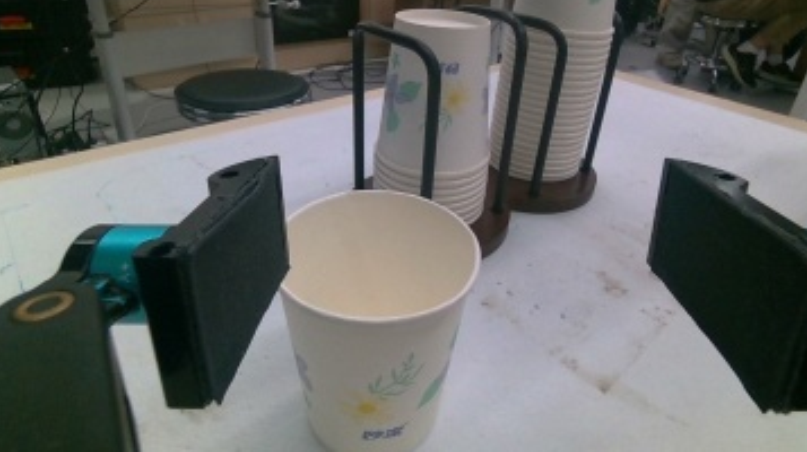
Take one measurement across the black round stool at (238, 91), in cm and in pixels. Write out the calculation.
Physical span ≈ 29.7 cm
Opposite edges: (176, 104), (300, 79)
Span in pixels = √((300 - 176)² + (104 - 79)²) = 126 px
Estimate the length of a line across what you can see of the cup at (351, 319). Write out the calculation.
Physical span ≈ 5.5 cm
Opposite edges: (285, 313), (458, 331)
Span in pixels = √((458 - 285)² + (331 - 313)²) = 174 px
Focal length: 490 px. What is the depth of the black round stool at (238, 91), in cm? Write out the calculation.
Depth = focal length × physical span / span in pixels = 490 × 29.7 / 126 = 115.5 cm
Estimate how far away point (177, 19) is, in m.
1.82
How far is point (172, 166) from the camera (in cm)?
37.3
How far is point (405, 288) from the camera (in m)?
0.20
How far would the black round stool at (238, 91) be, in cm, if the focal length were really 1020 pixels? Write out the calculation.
Depth = focal length × physical span / span in pixels = 1020 × 29.7 / 126 = 240.4 cm
